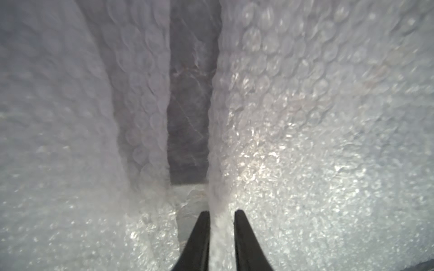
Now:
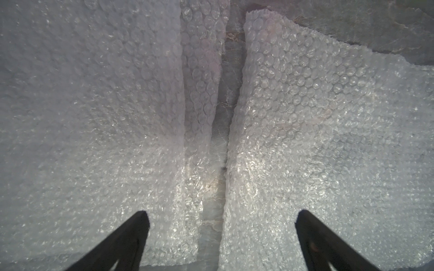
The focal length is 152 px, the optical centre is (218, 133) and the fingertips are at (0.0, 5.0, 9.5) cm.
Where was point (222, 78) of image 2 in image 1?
[182, 18]
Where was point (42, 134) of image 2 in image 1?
out of view
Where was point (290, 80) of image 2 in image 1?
[320, 10]
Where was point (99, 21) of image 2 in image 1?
out of view
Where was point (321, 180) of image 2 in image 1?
[353, 179]
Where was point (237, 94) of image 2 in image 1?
[216, 50]
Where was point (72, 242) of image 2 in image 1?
out of view
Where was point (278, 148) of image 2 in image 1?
[292, 142]
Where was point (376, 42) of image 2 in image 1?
out of view
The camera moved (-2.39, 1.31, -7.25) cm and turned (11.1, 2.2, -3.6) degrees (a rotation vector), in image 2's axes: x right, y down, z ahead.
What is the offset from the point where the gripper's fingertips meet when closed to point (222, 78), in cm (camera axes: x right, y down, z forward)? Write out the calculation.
In image 1: (182, 18)
Lens distortion: small
Corrected for the turn = (182, 18) rotated by (-11.1, -2.2, 3.6) degrees = (186, 56)
Shift in x = 186 - 222 = -36 px
Pixels from centre = 186 - 218 = -32 px
Depth = (focal length · move right - pixels from centre · move ahead) / shift = (152 · (-2.39) - (-32) · (-7.25)) / (-36) = (-363.28 - 232) / (-36) = -595.28 / (-36) = 16.5 cm
Right of the camera ≈ 0.5 cm
Down from the camera ≈ -5.6 cm
Offset = (right, down, depth) - fingertips = (0.5, -5.6, 16.5) - (0.0, 5.0, 9.5) = (0.5, -10.6, 7.0) cm
Between the fingers? no
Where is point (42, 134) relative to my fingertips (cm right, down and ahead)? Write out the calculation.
In image 1: out of view, so can't triangulate
Depth ≈ 13.3 cm
Right of the camera = (x - centre x) · depth / focal length = (42 - 218) · 13.3 / 152 = -15.4 cm
Down from the camera = (y - centre y) · depth / focal length = (134 - 133) · 13.3 / 152 = 0.1 cm
Offset = (right, down, depth) - fingertips = (-15.4, 0.1, 13.3) - (0.0, 5.0, 9.5) = (-15.4, -4.9, 3.8) cm
Between the fingers? no
